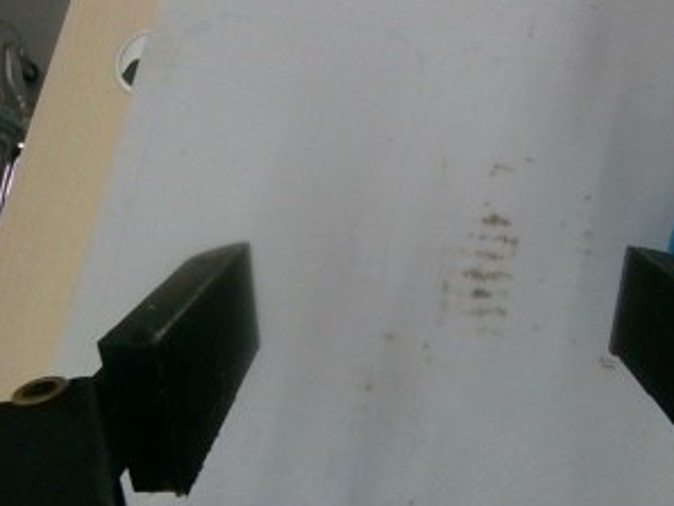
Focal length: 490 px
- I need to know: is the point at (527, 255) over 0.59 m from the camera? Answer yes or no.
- No.
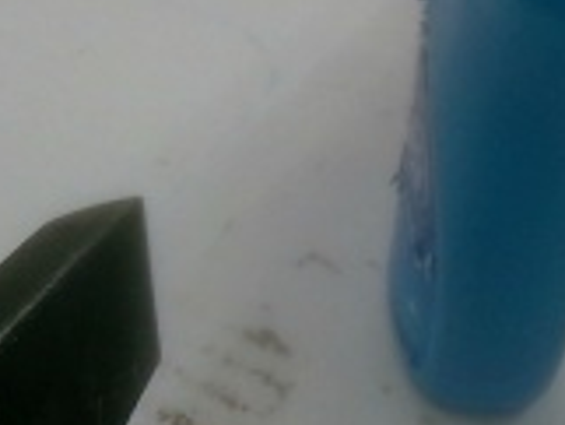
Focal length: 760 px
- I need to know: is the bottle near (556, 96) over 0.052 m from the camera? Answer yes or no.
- Yes.
